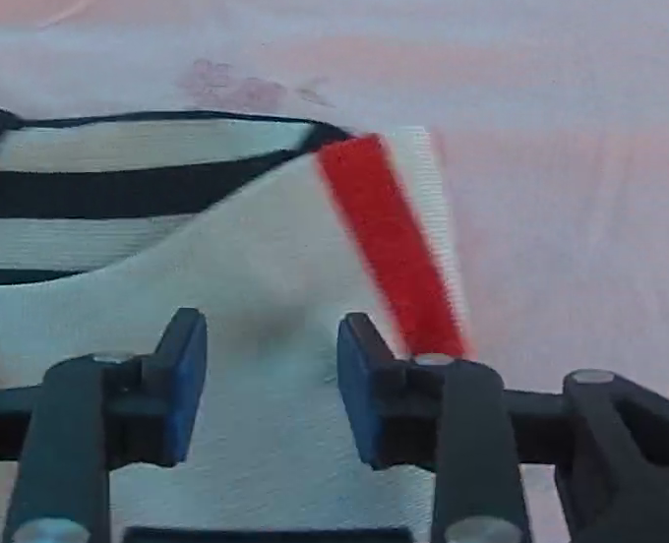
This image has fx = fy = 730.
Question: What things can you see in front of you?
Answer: I can see a white fabric item with a red strip and black stripes, a pale pink cloth beneath it, and my own dark gripper fingers.

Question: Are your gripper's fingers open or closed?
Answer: They are open, with a gap between them.

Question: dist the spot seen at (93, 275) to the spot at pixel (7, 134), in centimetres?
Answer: 8.1 centimetres

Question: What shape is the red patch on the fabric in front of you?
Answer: A long, straight strip

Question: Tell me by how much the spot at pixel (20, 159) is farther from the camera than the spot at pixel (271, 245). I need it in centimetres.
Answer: 4.1 centimetres behind.

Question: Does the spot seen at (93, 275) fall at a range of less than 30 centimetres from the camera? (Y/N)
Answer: Y

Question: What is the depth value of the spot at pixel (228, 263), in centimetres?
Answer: It's about 18.9 centimetres away.

